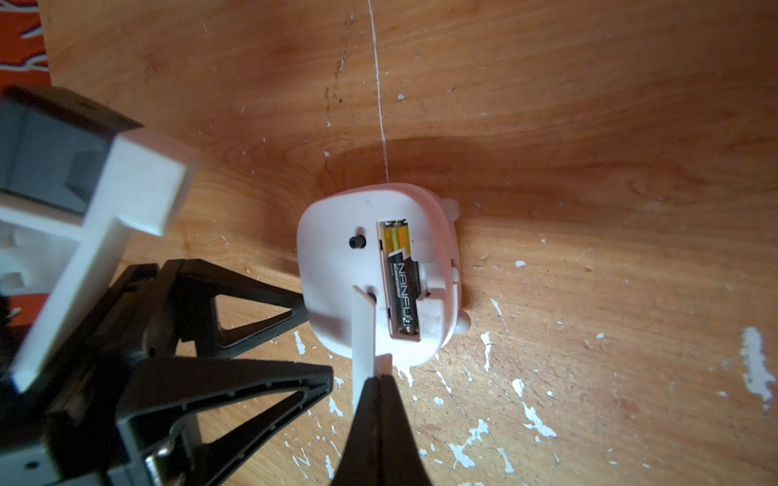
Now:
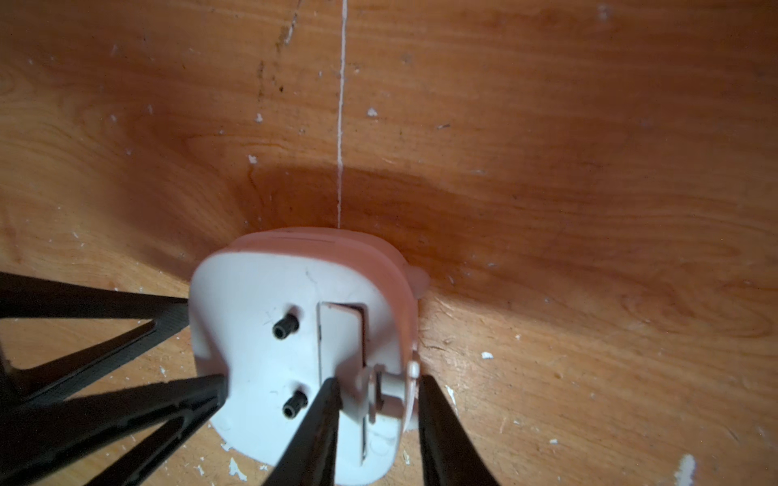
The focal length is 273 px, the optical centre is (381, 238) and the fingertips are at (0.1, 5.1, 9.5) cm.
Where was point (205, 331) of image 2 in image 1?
[307, 262]
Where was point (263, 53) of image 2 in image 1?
[327, 82]
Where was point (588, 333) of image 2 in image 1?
[606, 223]
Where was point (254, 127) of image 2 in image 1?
[326, 131]
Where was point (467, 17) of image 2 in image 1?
[455, 11]
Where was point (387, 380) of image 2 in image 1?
[432, 276]
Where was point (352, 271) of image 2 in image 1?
[396, 193]
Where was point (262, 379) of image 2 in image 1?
[345, 287]
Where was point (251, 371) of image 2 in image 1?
[338, 284]
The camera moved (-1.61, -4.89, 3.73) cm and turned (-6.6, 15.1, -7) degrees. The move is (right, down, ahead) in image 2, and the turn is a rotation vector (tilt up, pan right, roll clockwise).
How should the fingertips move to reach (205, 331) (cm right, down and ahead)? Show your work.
Match in image 1: (307, 262)
Lens distortion: small
With the camera's turn undone = (307, 262) rotated by (6.6, -15.1, 7) degrees = (221, 216)
Disparity in y = 216 - 331 = -115 px
Pixels from centre = 216 - 238 = -22 px
Depth = (focal length * move down - pixels from centre * move ahead) / disparity = (273 * (-4.89) - (-22) * 3.73) / (-115) = (-1334.97 - (-82.06)) / (-115) = -1252.91 / (-115) = 10.9 cm
Right of the camera: about -7.0 cm
Down from the camera: about 3.5 cm
From the fingertips = (right, down, depth) - fingertips = (-7.0, 3.5, 10.9) - (0.1, 5.1, 9.5) = (-7.1, -1.6, 1.4) cm
Between the fingers? no
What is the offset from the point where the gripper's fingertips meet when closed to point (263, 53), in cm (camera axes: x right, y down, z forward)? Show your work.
Match in image 1: (327, 82)
Lens distortion: small, but non-square pixels can throw off triangulation
Estimated depth: about 12.4 cm
Right of the camera: about -5.3 cm
Down from the camera: about -7.8 cm
From the fingertips = (right, down, depth) - fingertips = (-5.3, -7.8, 12.4) - (0.1, 5.1, 9.5) = (-5.4, -12.9, 2.9) cm
Between the fingers? no
